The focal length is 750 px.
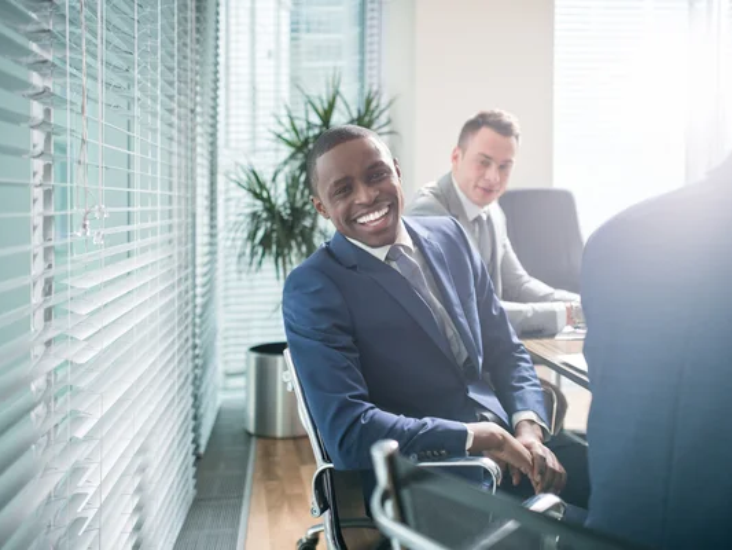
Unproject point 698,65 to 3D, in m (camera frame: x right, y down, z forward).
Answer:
(1.95, -1.23, 4.41)

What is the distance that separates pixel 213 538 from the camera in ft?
8.66

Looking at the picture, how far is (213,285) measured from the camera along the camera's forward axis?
4.06m

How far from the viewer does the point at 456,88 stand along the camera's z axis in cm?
412

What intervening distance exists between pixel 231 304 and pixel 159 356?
217cm

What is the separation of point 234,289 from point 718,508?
12.7ft

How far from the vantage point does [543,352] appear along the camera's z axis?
2.14 metres

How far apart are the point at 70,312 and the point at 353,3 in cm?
353

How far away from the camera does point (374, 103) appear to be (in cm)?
444

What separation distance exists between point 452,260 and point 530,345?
54 centimetres

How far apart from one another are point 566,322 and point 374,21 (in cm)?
264

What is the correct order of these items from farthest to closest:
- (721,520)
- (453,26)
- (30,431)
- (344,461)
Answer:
1. (453,26)
2. (344,461)
3. (30,431)
4. (721,520)

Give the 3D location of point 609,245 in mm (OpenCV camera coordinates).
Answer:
(265, -32, 820)

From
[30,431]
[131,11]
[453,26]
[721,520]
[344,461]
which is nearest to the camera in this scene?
[721,520]

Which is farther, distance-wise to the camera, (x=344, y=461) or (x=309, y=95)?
(x=309, y=95)

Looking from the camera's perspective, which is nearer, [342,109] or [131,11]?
[131,11]

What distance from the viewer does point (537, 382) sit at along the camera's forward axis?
1846 millimetres

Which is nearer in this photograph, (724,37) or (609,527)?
(609,527)

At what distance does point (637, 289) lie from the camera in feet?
2.63

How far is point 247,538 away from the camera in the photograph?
8.75 ft

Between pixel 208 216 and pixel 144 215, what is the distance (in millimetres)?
1332

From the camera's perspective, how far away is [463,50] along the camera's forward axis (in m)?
4.12

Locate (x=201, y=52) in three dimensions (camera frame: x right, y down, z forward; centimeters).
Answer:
(-73, -98, 334)
